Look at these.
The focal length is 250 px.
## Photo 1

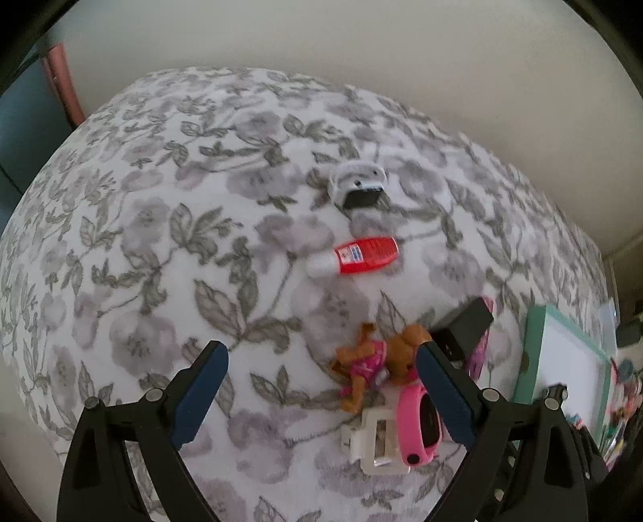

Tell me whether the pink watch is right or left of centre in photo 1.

right

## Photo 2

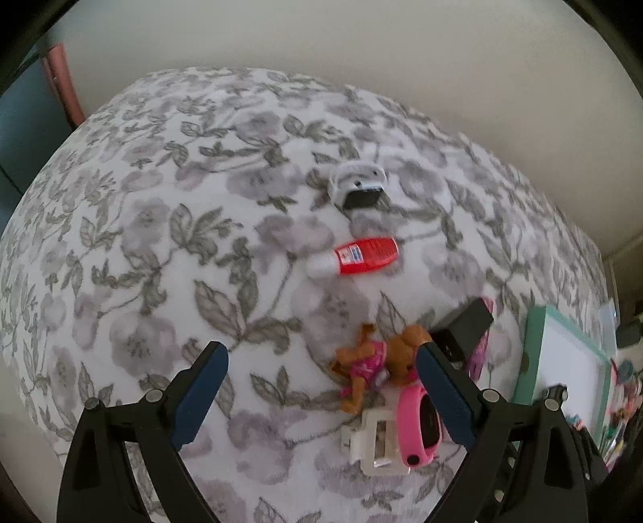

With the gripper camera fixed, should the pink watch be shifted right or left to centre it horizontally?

left

